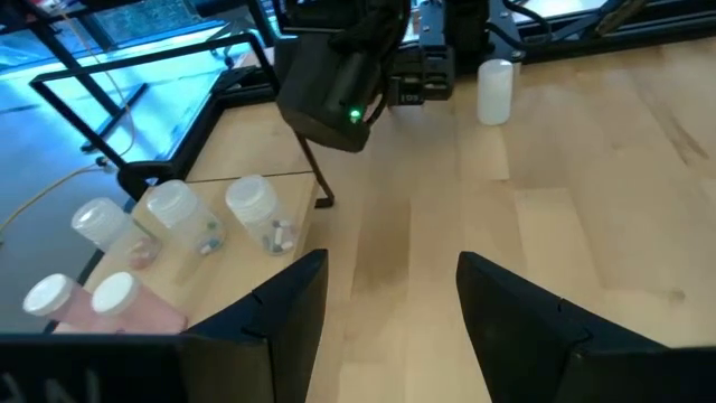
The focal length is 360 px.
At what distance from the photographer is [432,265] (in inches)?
11.85

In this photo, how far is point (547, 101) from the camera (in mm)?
393

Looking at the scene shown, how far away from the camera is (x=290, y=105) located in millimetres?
241

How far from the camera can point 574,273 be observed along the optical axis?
26.8 centimetres

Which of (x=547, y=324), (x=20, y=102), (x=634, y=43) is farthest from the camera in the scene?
(x=20, y=102)

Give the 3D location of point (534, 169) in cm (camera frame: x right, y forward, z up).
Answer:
(16.2, 33.9, 3.3)

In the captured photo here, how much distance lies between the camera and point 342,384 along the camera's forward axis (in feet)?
0.845

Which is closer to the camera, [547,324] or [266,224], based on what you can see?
[547,324]

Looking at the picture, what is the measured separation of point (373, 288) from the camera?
30.0cm

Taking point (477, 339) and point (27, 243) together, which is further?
point (27, 243)

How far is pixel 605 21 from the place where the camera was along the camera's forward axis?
1.288ft

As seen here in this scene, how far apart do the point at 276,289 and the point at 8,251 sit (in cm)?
263.5

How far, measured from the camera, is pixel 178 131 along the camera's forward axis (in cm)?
49.2

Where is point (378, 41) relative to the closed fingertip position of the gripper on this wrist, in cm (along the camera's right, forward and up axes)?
(0.2, 13.2, 12.8)

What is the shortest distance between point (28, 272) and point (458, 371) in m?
2.307

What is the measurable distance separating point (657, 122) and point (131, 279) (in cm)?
45.7

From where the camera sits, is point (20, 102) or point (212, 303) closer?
point (212, 303)

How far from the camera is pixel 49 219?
2026mm

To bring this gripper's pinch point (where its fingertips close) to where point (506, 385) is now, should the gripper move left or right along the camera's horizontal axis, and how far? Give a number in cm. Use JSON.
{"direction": "right", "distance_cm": 2.1}

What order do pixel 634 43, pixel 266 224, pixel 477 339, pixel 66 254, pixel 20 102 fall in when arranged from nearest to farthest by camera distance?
1. pixel 477 339
2. pixel 266 224
3. pixel 634 43
4. pixel 66 254
5. pixel 20 102

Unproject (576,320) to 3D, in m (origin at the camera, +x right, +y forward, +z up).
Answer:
(0.038, 0.063, -0.020)

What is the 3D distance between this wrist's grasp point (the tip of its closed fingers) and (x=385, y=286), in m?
0.196

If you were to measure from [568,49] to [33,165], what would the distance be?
3.246 m

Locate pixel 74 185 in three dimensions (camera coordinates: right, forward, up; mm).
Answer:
(-1775, 2214, 121)

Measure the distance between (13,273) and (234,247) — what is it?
7.313 ft

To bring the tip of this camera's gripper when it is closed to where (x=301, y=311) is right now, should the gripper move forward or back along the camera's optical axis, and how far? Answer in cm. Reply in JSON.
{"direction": "back", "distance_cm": 3.7}

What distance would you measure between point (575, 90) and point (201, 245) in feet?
1.354
